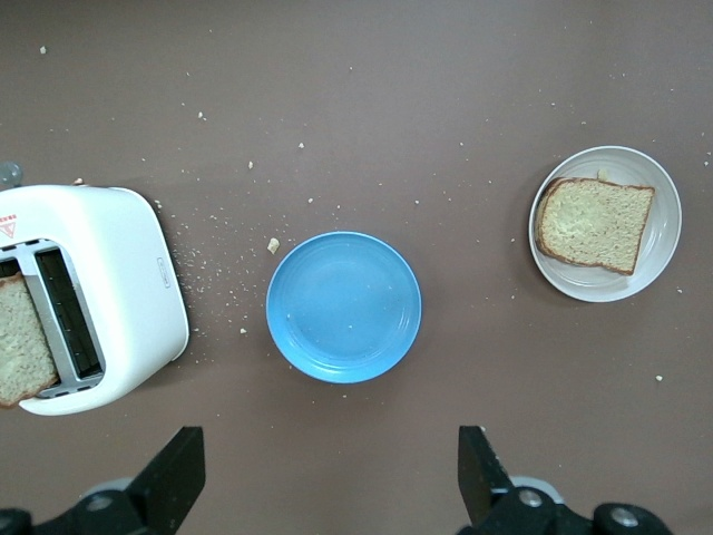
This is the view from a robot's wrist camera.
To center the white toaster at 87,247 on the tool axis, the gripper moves 0.244 m to the left and 0.064 m up.
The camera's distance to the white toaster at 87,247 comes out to 0.399 m.
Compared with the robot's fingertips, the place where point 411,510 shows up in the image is lower.
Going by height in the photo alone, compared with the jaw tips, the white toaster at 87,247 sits higher.
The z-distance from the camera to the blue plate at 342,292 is 0.565 m.
